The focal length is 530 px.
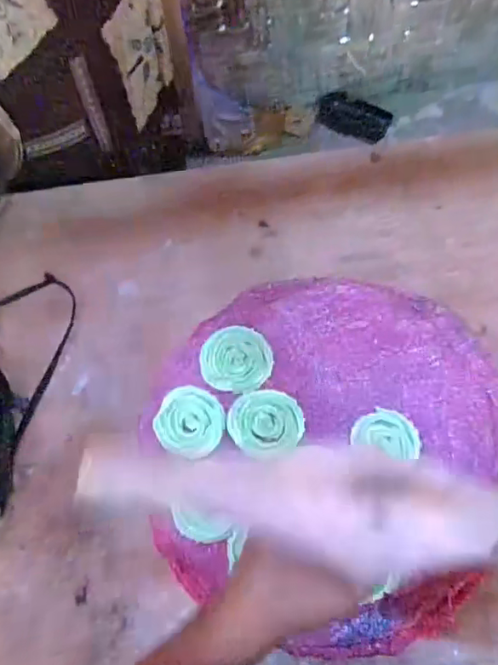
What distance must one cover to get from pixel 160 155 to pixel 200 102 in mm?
121

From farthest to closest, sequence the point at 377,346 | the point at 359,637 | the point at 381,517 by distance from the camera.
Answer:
the point at 377,346
the point at 359,637
the point at 381,517

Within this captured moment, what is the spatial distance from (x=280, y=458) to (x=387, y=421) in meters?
0.12

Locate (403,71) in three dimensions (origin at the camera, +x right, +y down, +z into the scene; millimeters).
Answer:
(241, -407, 864)

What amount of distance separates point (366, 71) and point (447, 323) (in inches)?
18.86

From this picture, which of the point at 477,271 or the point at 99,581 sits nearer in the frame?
the point at 99,581

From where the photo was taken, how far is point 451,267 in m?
0.69

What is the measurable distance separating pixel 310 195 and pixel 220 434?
13.59 inches

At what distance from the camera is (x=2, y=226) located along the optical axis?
0.67 meters

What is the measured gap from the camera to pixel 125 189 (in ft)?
2.14

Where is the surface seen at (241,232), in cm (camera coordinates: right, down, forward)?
(-1.0, -12.6, 67.9)

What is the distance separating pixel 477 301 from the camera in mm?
666

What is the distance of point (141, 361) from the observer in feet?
1.95

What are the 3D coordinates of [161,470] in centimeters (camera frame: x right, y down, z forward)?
(-8.8, 13.9, 52.5)

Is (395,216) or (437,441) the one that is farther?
(395,216)

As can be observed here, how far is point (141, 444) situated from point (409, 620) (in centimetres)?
29.9

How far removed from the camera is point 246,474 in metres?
0.53

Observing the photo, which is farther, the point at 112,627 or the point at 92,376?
the point at 92,376

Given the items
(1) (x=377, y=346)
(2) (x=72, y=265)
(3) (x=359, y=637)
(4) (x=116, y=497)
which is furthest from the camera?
(2) (x=72, y=265)

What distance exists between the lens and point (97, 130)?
2.289 feet

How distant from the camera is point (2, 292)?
0.69 metres

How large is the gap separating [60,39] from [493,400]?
0.60m
